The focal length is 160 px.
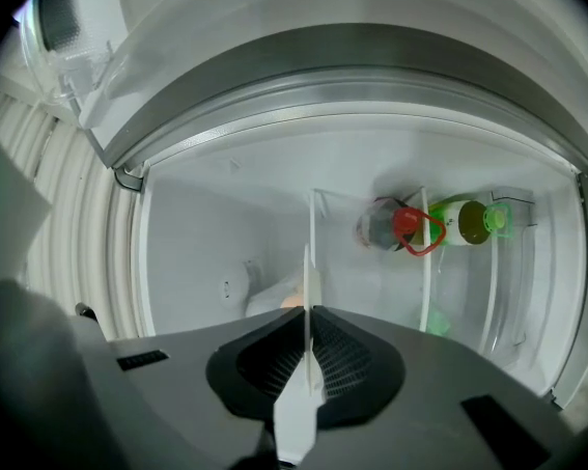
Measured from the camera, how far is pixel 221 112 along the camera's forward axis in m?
0.104

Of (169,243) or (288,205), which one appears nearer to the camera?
(169,243)

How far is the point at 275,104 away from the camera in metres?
0.099

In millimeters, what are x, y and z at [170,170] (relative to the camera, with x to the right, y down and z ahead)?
(-180, -92, 189)

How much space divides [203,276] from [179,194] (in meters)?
0.155

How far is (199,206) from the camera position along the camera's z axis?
27.2cm

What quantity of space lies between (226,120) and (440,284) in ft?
2.113

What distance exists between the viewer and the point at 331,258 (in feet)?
1.691

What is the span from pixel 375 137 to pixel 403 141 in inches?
1.23

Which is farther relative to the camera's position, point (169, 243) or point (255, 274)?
point (255, 274)

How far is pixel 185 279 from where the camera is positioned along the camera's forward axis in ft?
0.791

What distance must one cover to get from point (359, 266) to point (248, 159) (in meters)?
0.456

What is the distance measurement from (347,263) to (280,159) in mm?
419

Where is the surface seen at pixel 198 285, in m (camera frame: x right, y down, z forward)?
(-0.180, 0.095, 0.267)

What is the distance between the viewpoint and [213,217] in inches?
12.08

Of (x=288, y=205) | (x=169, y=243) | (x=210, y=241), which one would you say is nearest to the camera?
(x=169, y=243)

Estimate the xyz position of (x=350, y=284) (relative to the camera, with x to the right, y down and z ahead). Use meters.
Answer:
(0.186, 0.169, 0.492)

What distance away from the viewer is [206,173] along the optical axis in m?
0.207

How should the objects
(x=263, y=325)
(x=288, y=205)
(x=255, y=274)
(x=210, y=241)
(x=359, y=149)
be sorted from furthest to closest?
(x=255, y=274) → (x=288, y=205) → (x=210, y=241) → (x=359, y=149) → (x=263, y=325)

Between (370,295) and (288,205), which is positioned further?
(370,295)

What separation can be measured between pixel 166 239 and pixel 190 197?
83 millimetres

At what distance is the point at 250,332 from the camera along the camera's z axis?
7.3cm

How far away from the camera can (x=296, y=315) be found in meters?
0.096
